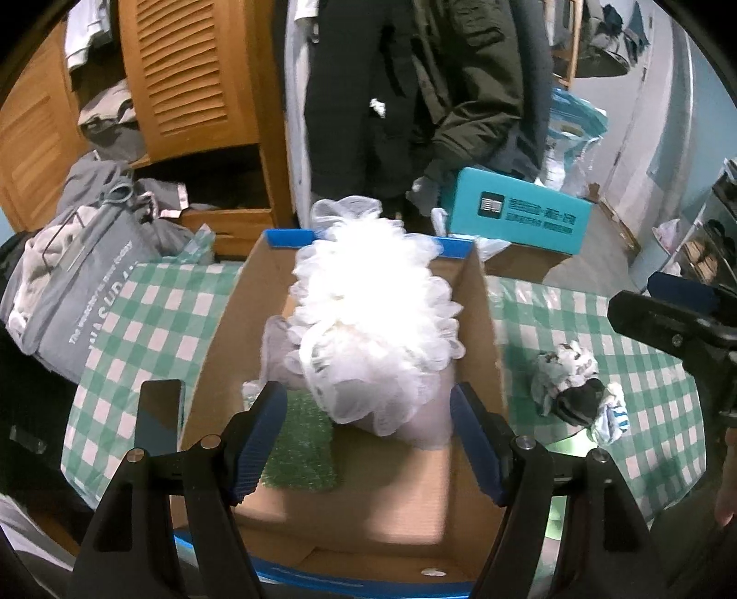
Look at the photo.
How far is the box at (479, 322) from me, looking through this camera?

23.3 centimeters.

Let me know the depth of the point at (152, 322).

33.9 centimeters.

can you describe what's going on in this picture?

a gripper is reaching over an open cardboard box that has a fluffy white mesh puff and some fabric-like items in it, including a green one. the box sits on a checkered covering with a dark phone-like object on one side and some bunched-up cloths on the other. behind it there are hanging jackets, a wooden louvered cabinet, a grey laundry bag and a teal box.

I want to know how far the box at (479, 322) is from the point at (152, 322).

43.7 centimeters.

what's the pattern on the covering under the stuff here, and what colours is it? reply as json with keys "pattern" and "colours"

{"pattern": "checkered", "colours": ["green", "white"]}

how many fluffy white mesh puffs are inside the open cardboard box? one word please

one

